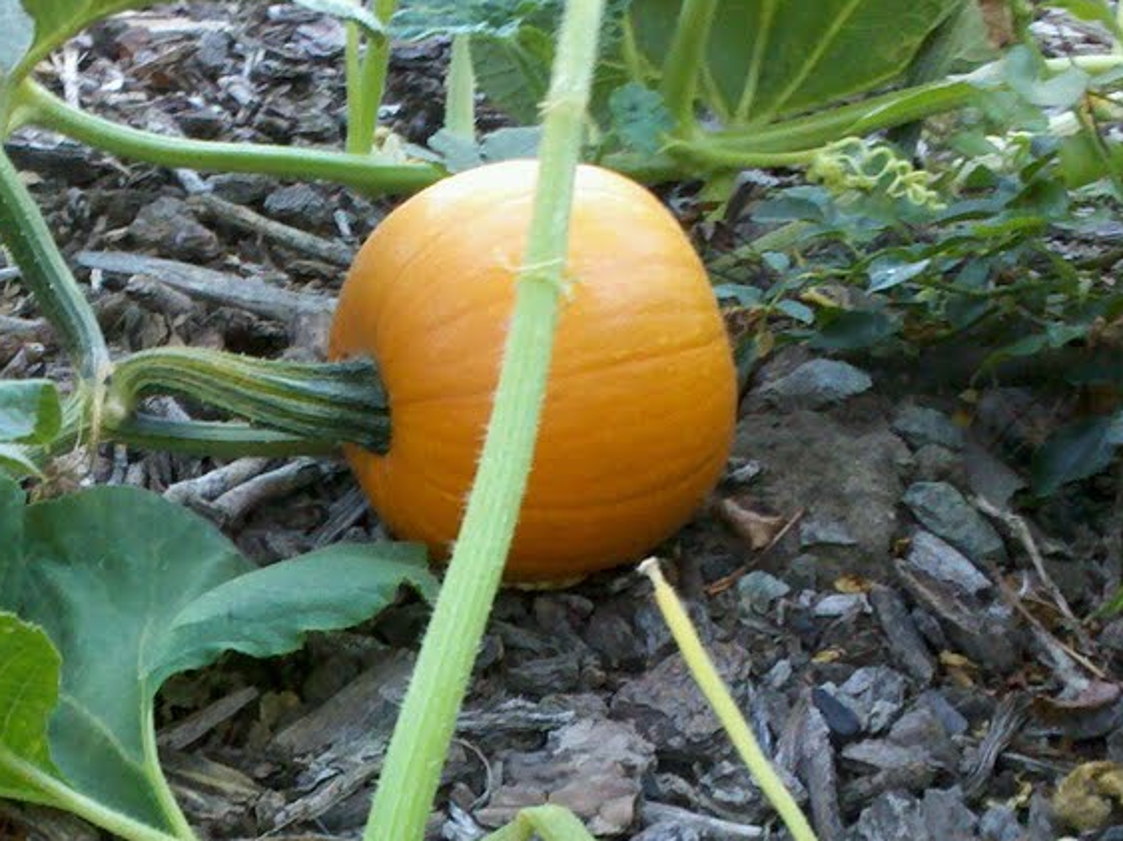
* **object length the pumpkin stem at (248, 401):** 0.12m
